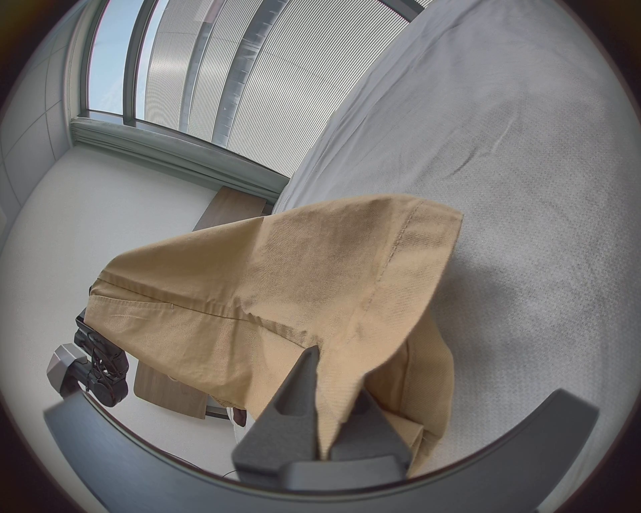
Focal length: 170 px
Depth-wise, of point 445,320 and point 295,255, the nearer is point 445,320.
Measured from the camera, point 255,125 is 38.1in away.
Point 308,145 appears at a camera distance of 42.4in.
